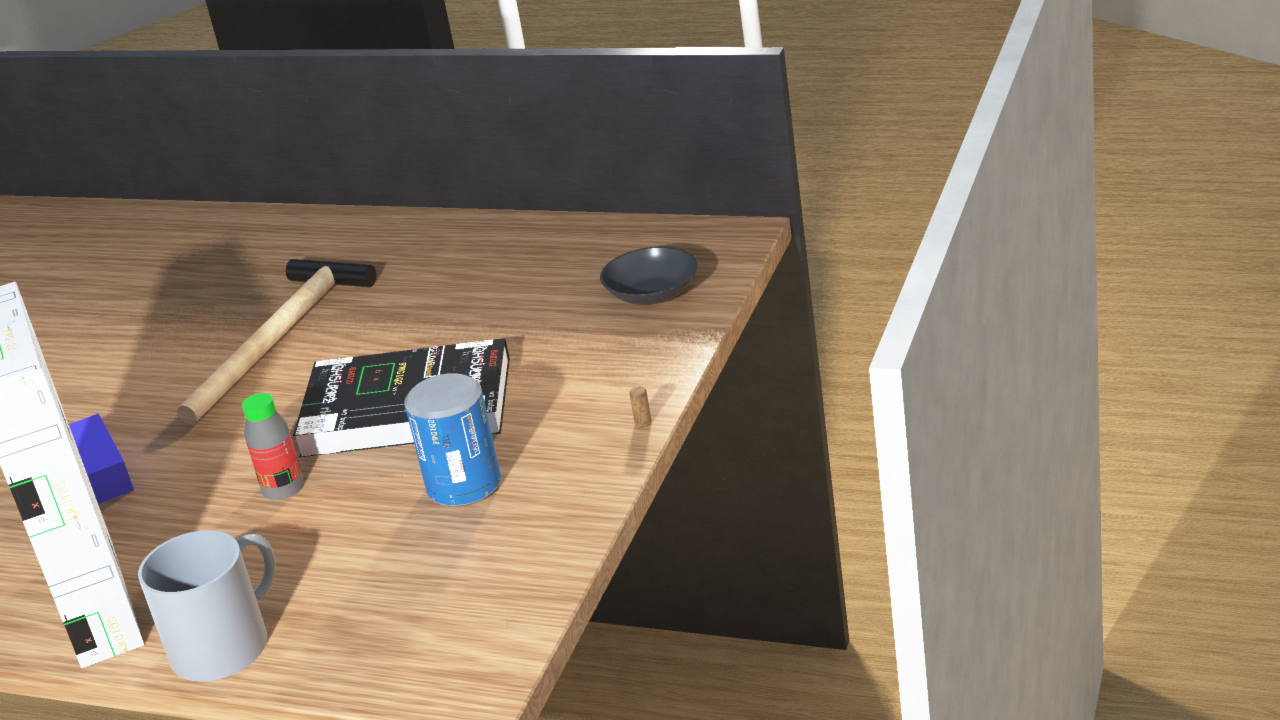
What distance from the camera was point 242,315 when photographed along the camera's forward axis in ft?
7.106

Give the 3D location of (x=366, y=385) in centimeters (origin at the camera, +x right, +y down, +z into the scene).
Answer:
(-28.7, 2.7, 193.4)

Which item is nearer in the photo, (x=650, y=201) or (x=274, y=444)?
(x=274, y=444)

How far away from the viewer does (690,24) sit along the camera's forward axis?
4.561 meters

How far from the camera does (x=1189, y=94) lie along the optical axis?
3825 mm

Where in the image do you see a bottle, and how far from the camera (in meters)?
(271, 448), 1.794 meters

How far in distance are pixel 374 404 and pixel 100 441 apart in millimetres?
285

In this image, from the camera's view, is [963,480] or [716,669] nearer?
[963,480]

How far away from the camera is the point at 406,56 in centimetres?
222.8

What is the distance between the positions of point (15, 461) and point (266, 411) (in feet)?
0.983

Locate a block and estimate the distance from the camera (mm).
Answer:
(101,459), 1868 mm

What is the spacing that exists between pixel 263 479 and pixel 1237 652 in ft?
4.336

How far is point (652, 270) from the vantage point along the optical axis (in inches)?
82.54

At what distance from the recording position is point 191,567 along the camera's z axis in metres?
1.639

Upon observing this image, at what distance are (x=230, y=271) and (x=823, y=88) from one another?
6.965ft

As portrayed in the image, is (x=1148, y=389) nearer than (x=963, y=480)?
No

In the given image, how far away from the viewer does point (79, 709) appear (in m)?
2.650

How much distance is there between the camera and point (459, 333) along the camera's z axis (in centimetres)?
205.5

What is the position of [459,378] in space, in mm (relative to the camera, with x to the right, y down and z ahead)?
(-172, 18, 1758)
